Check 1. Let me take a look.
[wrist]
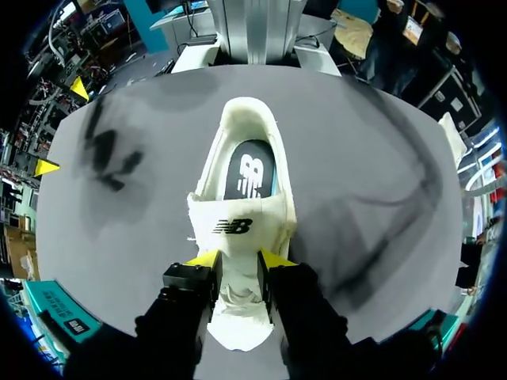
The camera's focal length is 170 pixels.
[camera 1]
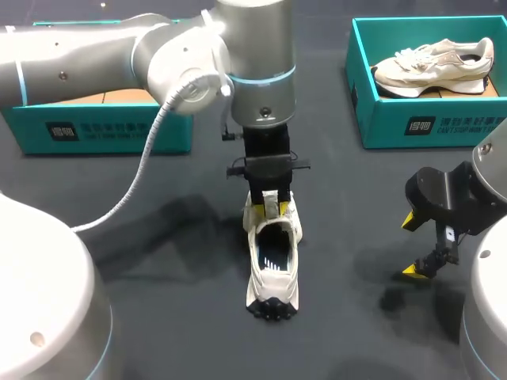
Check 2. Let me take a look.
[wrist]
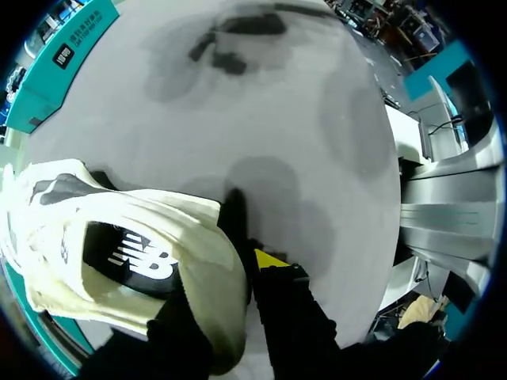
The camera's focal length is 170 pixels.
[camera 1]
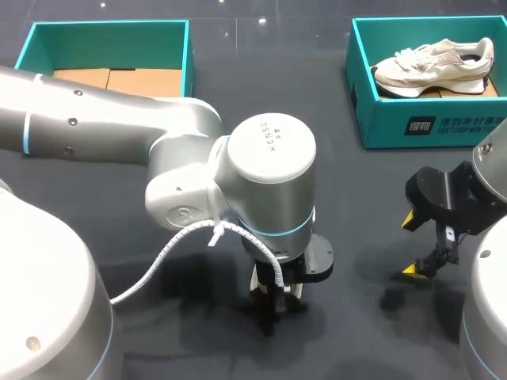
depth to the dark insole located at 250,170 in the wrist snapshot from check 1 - 19.8 cm.
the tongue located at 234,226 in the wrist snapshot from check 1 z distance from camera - 11.8 cm.
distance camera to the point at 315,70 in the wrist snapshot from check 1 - 57.8 cm.
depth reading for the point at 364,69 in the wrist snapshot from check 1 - 68.8 cm.
